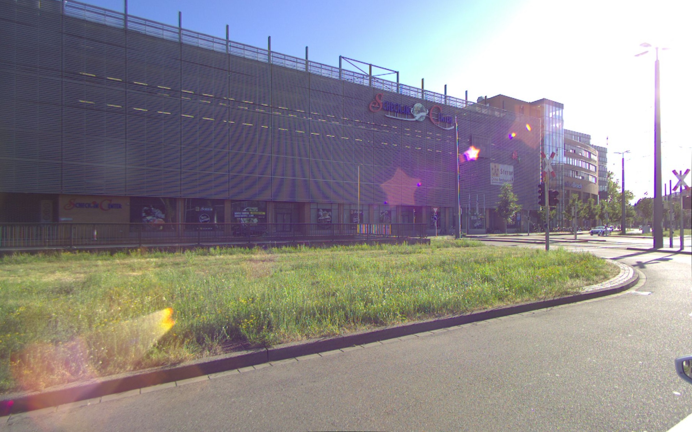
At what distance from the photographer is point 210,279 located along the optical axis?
789 centimetres

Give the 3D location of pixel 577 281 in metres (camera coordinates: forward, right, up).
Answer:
(8.61, 5.56, -1.46)

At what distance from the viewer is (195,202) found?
42.1m

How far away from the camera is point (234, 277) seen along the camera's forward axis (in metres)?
8.47

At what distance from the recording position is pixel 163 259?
1344 cm

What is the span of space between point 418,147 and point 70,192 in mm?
46811

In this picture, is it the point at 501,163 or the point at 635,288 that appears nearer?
the point at 635,288

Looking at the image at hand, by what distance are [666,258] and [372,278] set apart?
13.5 m

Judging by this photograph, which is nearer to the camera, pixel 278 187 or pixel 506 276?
pixel 506 276

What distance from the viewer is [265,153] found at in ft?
150

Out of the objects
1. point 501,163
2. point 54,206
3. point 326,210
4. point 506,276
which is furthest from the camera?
point 501,163

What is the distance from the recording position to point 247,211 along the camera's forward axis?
45.2m

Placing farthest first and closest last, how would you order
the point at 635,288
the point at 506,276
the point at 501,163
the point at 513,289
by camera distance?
1. the point at 501,163
2. the point at 635,288
3. the point at 506,276
4. the point at 513,289

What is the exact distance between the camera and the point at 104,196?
3754 cm

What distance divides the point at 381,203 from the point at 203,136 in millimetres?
27458

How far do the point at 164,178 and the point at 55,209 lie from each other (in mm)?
11671

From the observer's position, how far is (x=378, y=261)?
38.7 ft

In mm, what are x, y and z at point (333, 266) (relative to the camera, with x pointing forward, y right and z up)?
(10653, -440, -1376)

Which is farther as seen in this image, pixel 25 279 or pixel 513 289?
pixel 25 279

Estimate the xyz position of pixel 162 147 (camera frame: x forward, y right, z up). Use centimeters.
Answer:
(3976, -2082, 763)

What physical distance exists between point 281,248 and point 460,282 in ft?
39.4

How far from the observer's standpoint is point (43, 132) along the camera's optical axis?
113ft

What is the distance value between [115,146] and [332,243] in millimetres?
30377
